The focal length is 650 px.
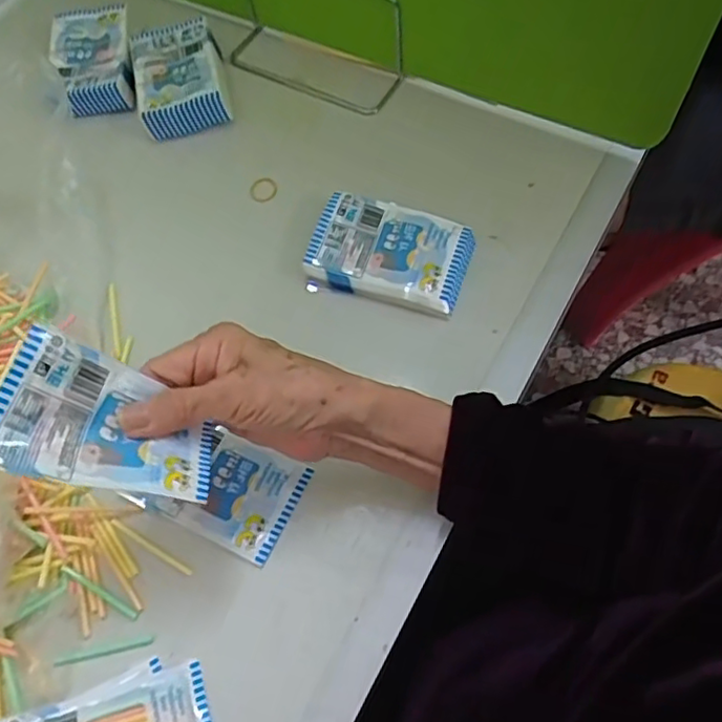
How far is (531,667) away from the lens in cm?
35.8

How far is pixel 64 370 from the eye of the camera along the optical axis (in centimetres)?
30.2

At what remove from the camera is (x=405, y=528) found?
380 mm

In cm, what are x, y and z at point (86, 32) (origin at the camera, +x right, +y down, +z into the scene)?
(-23.5, -28.1, 55.7)

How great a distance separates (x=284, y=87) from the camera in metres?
0.550

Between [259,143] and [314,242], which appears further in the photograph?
[259,143]

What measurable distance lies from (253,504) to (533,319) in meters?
0.221

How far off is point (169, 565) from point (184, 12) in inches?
19.12

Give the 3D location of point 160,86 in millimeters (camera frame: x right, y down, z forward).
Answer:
(-162, -221, 525)

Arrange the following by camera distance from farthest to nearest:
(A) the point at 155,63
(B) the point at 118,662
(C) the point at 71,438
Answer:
(A) the point at 155,63 → (B) the point at 118,662 → (C) the point at 71,438

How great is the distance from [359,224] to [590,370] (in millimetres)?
632

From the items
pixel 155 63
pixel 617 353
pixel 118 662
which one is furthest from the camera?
pixel 617 353

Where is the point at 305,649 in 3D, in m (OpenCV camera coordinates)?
(-0.030, 0.159, 0.360)

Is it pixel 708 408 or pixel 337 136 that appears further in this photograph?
pixel 708 408

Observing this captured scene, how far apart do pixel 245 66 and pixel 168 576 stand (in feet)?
1.373

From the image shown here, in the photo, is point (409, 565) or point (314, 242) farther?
point (314, 242)

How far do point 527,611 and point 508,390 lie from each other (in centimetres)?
14.2

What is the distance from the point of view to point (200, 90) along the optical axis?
1.690 feet

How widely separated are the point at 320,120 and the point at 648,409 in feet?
1.643

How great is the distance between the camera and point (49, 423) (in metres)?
0.299

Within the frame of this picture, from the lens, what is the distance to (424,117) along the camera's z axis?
0.537 m

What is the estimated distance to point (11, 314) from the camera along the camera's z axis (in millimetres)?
449

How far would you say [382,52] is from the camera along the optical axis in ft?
1.831
